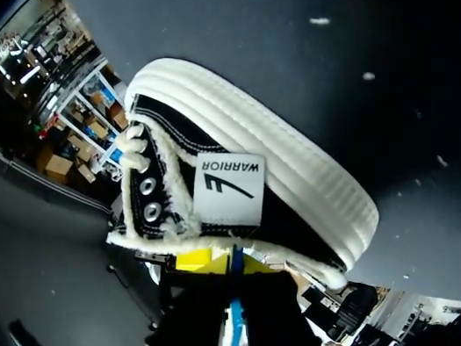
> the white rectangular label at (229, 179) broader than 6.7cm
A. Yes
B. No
B. No
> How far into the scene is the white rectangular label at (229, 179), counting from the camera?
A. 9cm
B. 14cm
A. 9cm
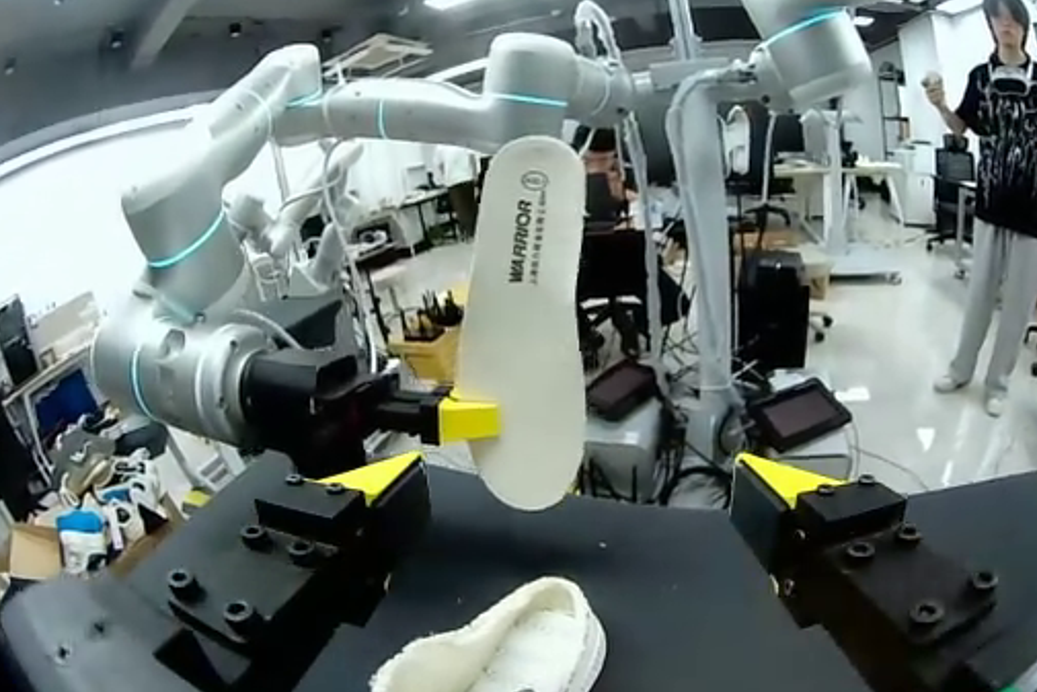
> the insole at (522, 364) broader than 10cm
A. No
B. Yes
A. No
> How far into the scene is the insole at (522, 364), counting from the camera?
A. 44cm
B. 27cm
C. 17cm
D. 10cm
B. 27cm
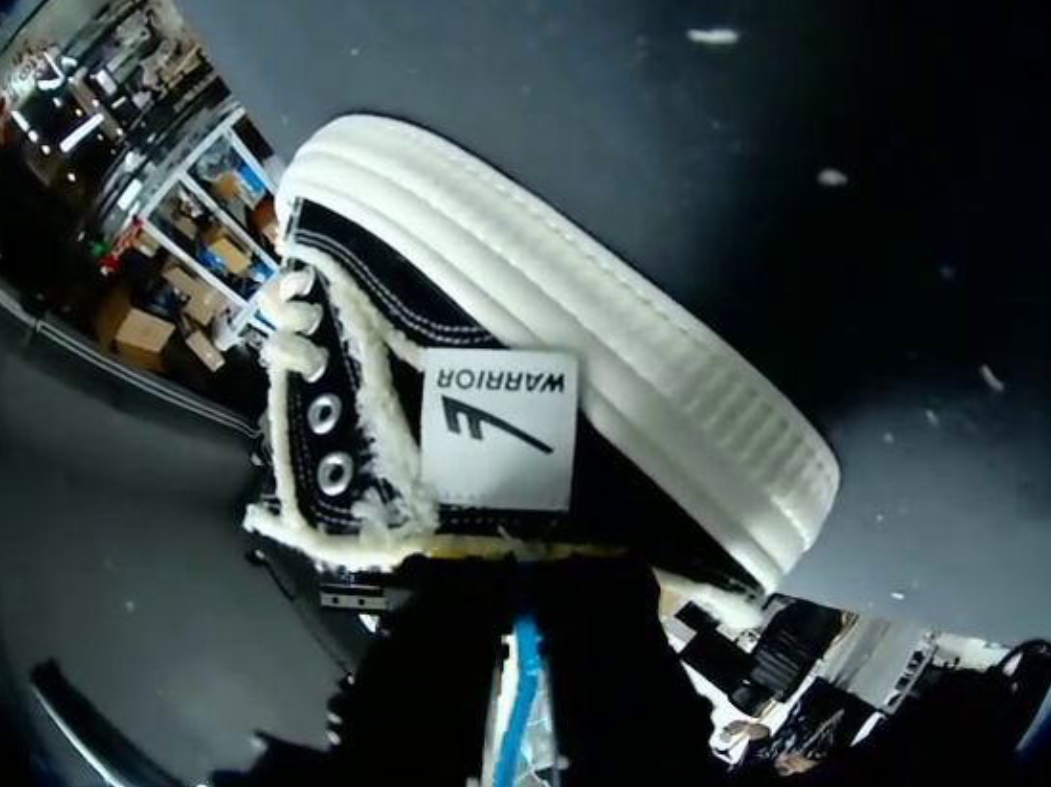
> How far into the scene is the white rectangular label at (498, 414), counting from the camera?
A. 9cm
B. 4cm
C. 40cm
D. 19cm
A. 9cm
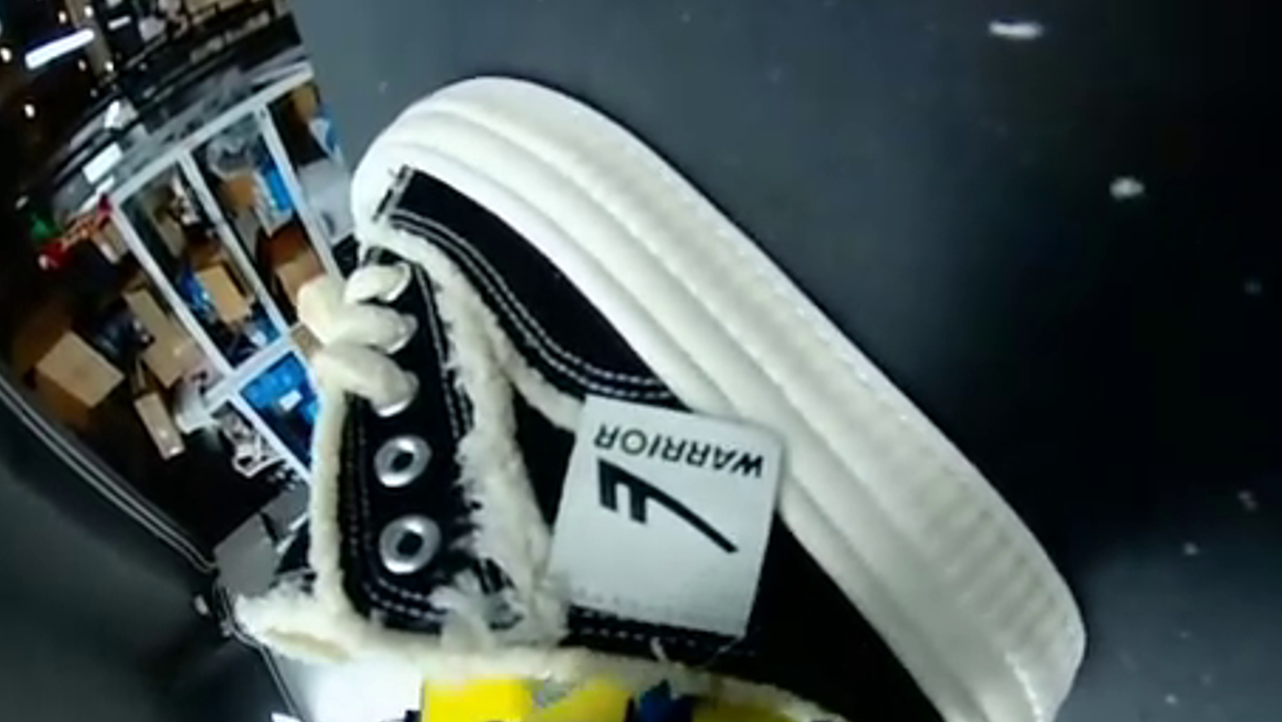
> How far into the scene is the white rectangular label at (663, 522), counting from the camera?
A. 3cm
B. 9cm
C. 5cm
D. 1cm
B. 9cm
